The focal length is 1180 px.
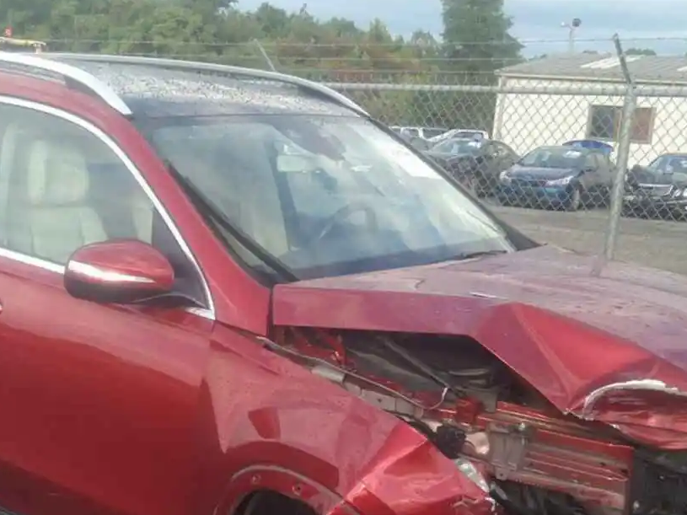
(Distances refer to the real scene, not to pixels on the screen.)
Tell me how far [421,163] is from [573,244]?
8466mm

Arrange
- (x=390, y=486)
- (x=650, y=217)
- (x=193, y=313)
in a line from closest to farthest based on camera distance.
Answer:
(x=390, y=486), (x=193, y=313), (x=650, y=217)

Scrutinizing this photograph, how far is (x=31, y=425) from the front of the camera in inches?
144

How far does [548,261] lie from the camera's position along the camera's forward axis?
408 centimetres

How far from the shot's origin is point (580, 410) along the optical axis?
2809mm

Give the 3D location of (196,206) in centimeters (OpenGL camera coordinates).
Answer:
(-44, 15, -356)

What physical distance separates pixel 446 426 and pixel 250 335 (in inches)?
24.2

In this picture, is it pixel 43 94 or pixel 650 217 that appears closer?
pixel 43 94

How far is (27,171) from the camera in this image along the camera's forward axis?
391 centimetres

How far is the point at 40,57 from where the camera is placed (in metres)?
4.16

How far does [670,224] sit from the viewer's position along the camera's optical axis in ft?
60.8

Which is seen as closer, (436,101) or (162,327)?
(162,327)

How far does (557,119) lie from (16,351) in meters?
25.8

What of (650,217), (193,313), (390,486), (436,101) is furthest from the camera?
(650,217)

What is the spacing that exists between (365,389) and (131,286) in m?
0.72

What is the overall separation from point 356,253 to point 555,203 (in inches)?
571

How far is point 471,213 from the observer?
4.59 m

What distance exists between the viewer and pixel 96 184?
3722mm

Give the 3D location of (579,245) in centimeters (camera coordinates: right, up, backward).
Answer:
(255, 11, -1294)

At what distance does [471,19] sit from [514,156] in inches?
1019

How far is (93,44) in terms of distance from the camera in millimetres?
19108

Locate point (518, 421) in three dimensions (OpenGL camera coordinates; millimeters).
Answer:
(444, -417, -2981)

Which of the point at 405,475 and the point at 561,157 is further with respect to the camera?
the point at 561,157
